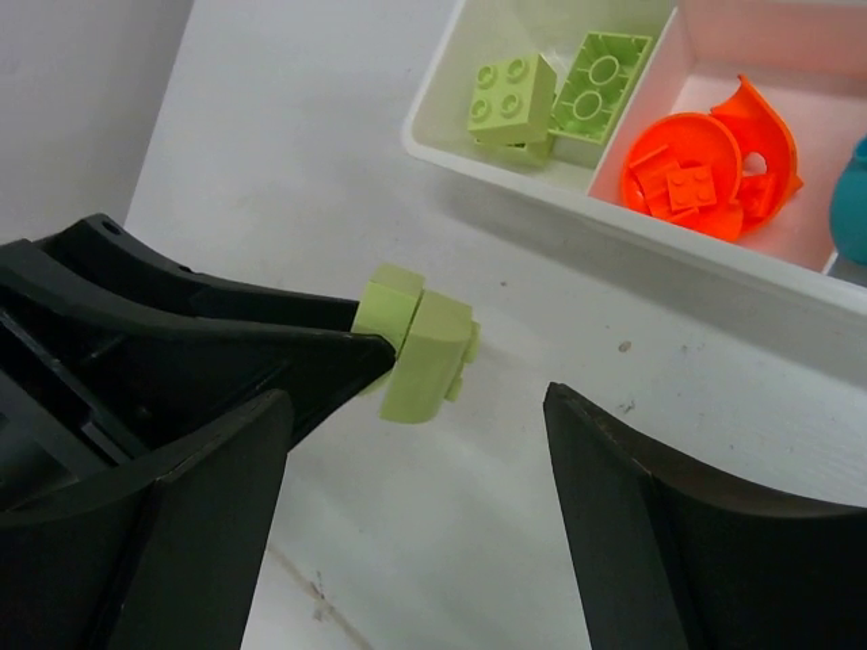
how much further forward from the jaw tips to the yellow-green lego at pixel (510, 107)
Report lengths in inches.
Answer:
5.5 in.
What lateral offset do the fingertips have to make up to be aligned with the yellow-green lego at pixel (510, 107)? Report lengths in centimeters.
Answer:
Right by 3.8 cm.
